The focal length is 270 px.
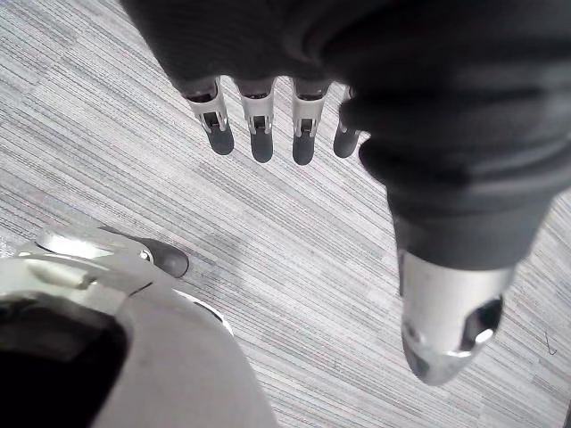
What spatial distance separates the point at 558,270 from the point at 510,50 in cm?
119.2

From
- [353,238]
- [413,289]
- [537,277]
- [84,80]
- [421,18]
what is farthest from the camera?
[537,277]

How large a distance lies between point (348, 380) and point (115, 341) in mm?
666

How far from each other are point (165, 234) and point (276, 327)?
312 millimetres

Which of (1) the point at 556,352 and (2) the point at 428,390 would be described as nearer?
(2) the point at 428,390

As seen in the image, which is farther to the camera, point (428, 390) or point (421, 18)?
point (428, 390)

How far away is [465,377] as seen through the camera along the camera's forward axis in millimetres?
750

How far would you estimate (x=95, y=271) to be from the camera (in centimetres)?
17.7

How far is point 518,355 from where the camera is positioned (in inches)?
31.65

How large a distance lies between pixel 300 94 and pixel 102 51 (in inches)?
23.54

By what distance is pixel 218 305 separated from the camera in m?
0.569

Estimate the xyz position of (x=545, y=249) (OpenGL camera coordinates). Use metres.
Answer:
(0.803, -0.087, -0.868)

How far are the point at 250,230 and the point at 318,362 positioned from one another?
353mm

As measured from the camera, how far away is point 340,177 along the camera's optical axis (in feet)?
2.232

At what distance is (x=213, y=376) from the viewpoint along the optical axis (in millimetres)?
132

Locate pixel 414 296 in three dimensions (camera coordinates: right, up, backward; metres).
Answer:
(0.036, -0.022, -0.081)

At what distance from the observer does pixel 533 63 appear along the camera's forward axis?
0.045 m

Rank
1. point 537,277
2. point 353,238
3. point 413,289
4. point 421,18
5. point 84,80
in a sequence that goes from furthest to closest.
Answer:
point 537,277
point 353,238
point 84,80
point 413,289
point 421,18

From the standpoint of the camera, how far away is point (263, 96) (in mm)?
133

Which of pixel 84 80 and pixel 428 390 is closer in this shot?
pixel 84 80

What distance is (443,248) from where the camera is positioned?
0.219 ft

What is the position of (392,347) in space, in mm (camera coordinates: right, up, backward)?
(253, -324, -703)

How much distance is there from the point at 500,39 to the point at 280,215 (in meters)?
0.581
